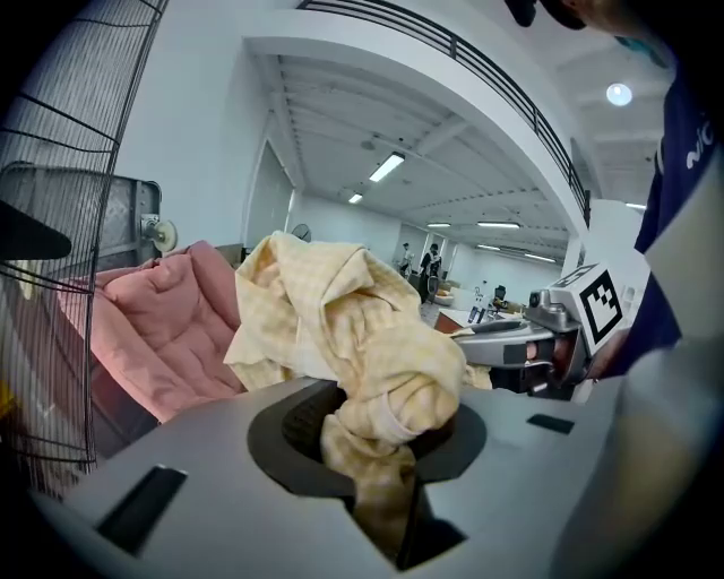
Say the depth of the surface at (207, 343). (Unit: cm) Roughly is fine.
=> 48 cm
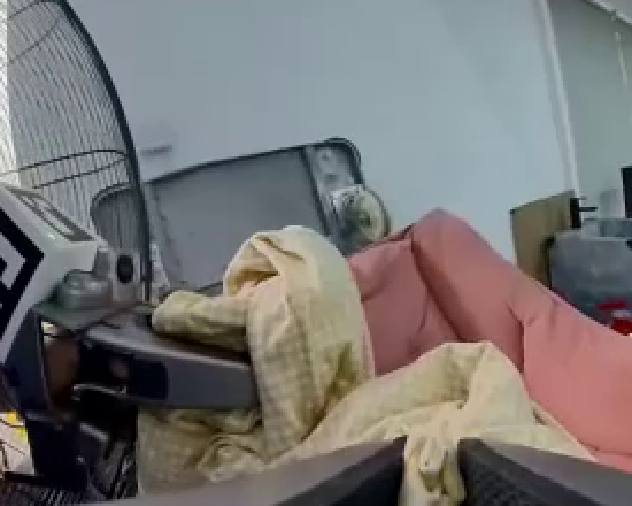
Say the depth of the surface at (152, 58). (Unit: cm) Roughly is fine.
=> 95 cm
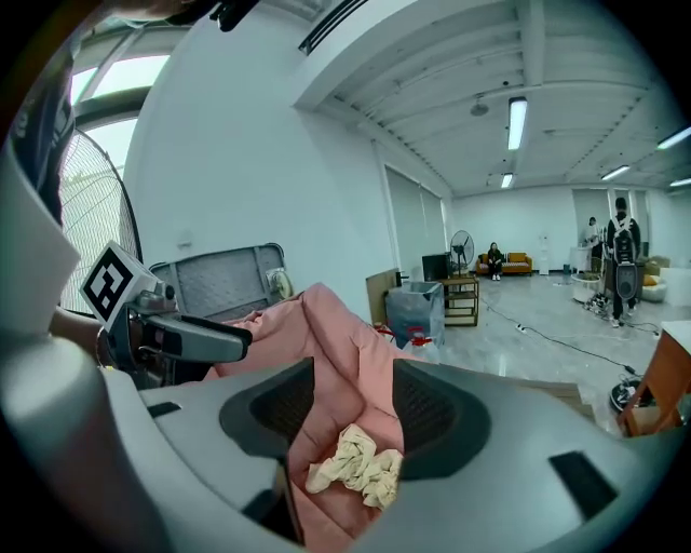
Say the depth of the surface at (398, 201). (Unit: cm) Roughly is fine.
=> 255 cm
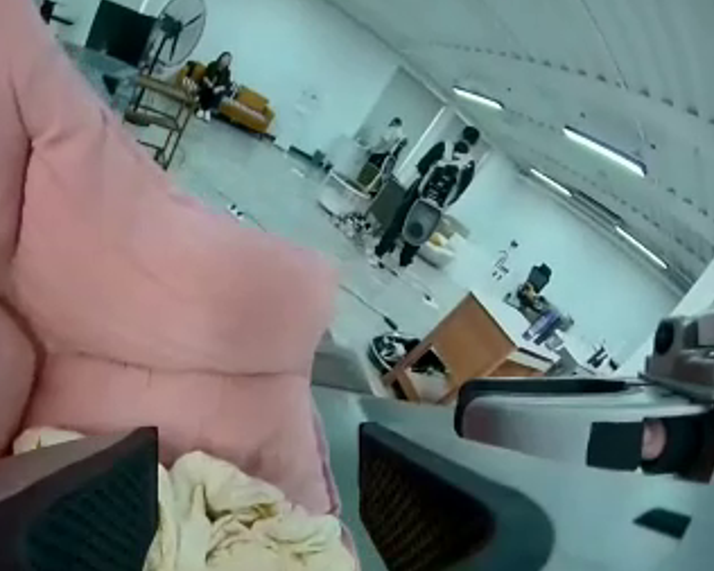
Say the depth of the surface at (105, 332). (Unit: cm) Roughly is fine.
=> 29 cm
